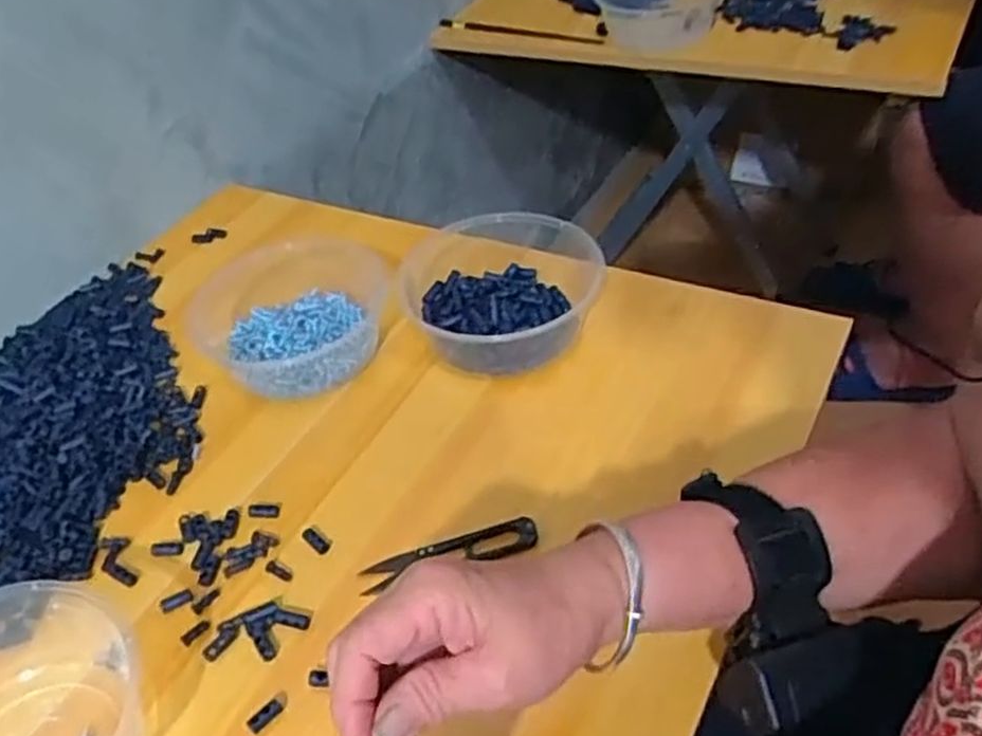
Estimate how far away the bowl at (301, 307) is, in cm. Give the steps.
Edge pixels: (185, 318), (382, 318)
True span ≈ 14.5 cm
Apparent span = 382 − 185 = 197 px
Focal length ≈ 830 px
Depth = focal length × true span ÷ apparent span = 830 × 14.5 ÷ 197 = 61.1 cm
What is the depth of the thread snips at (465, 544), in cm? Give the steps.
Edge pixels: (361, 576), (536, 524)
True span ≈ 10.3 cm
Apparent span = √((536 − 361)² + (576 − 524)²) = 183 px
Depth = focal length × true span ÷ apparent span = 830 × 10.3 ÷ 183 = 46.7 cm
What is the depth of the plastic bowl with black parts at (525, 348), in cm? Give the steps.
Edge pixels: (398, 281), (603, 281)
True span ≈ 15.0 cm
Apparent span = 603 − 398 = 205 px
Depth = focal length × true span ÷ apparent span = 830 × 15.0 ÷ 205 = 60.7 cm
